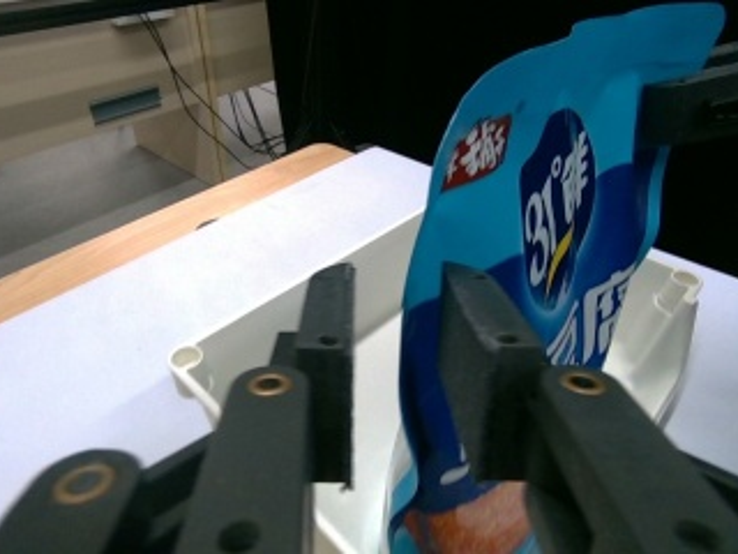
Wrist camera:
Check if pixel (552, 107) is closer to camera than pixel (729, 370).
yes
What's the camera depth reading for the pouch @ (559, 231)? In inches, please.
6.4
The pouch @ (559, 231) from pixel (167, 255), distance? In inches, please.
15.8
